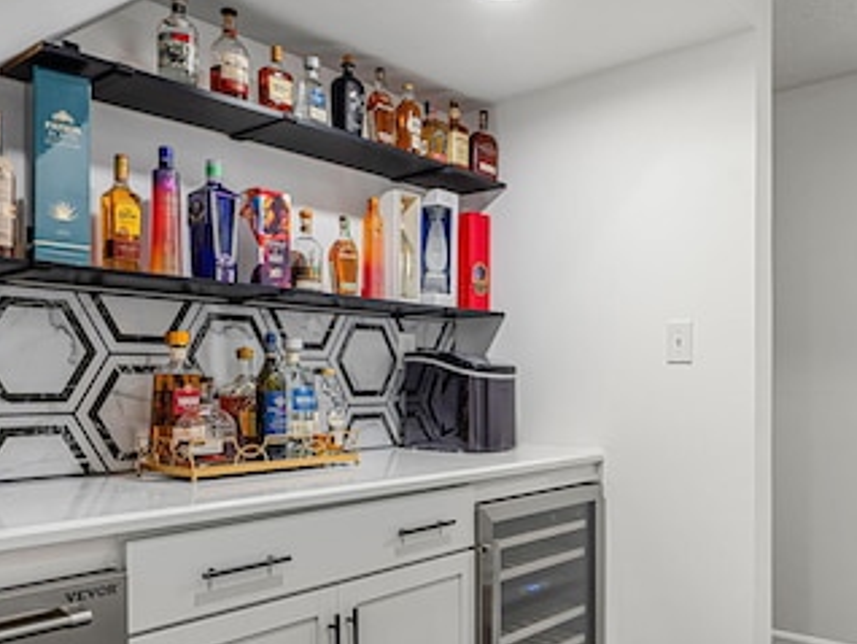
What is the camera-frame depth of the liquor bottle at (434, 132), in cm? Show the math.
Edge pixels: (428, 103), (428, 157)
Actual size across the view ≈ 17.4 cm
Size in pixels = 157 - 103 = 54 px
Focal length ≈ 770 px
Depth = focal length · actual size / size in pixels = 770 · 17.4 / 54 = 248.1 cm
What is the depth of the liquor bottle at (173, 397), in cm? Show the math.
Edge pixels: (180, 330), (173, 465)
Actual size across the view ≈ 32.0 cm
Size in pixels = √((180 - 173)² + (465 - 330)²) = 135 px
Depth = focal length · actual size / size in pixels = 770 · 32.0 / 135 = 182.5 cm
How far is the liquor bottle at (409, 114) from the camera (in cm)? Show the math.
Edge pixels: (409, 83), (409, 152)
Actual size across the view ≈ 20.8 cm
Size in pixels = 152 - 83 = 69 px
Depth = focal length · actual size / size in pixels = 770 · 20.8 / 69 = 232.1 cm
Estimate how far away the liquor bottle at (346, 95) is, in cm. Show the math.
Edge pixels: (348, 54), (348, 133)
Actual size across the view ≈ 22.1 cm
Size in pixels = 133 - 54 = 79 px
Depth = focal length · actual size / size in pixels = 770 · 22.1 / 79 = 215.4 cm
